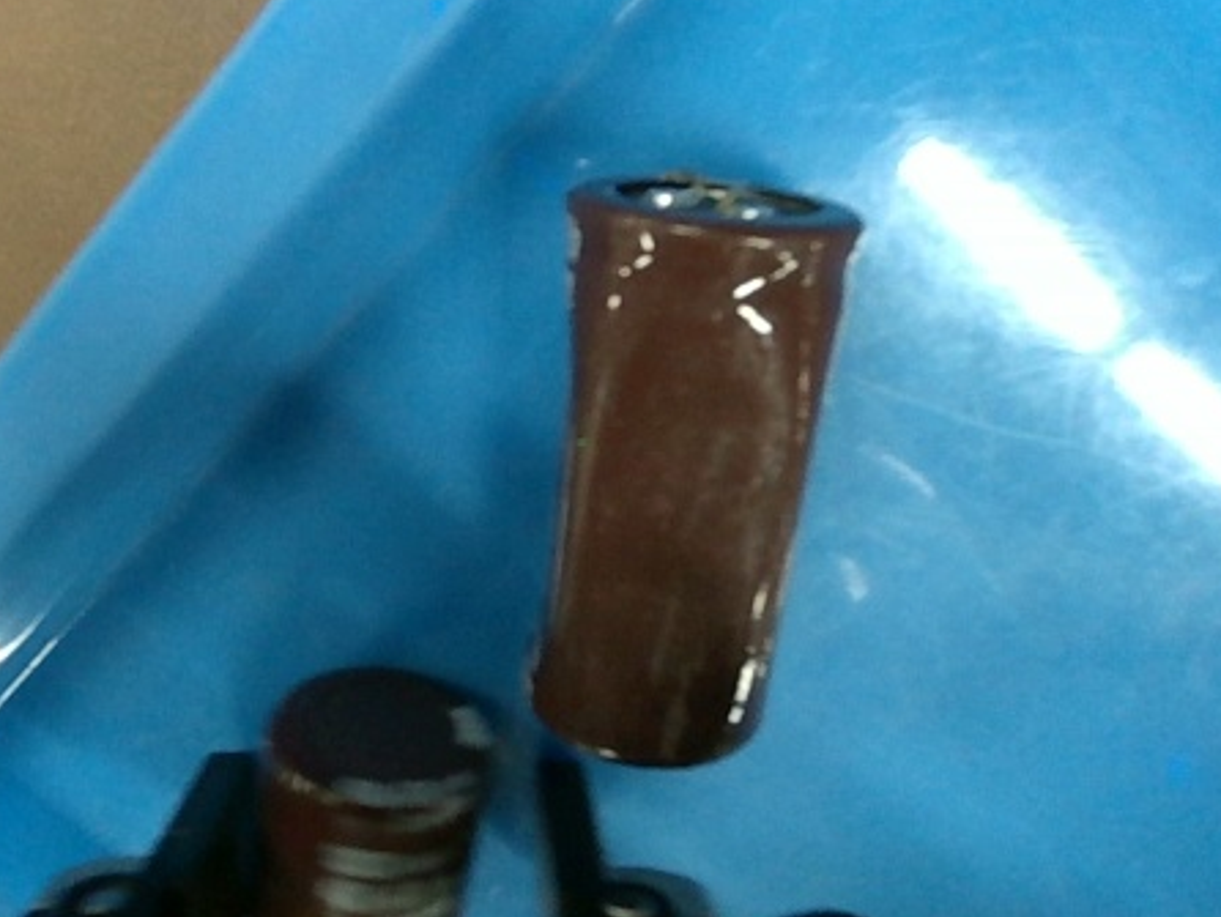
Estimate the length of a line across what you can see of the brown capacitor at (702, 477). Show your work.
Physical size: about 2.3 cm
Edge pixels: (567, 450), (800, 497)
Apparent size = sqrt((800 - 567)^2 + (497 - 450)^2) = 238 px
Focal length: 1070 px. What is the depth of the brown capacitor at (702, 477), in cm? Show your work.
Distance = focal length * physical size / apparent size = 1070 * 2.3 / 238 = 10.3 cm
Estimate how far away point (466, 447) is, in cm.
13.6
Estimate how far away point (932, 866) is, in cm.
15.2
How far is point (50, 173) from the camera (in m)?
0.13
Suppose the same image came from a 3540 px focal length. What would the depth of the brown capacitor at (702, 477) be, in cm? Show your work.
Distance = focal length * physical size / apparent size = 3540 * 2.3 / 238 = 34.2 cm
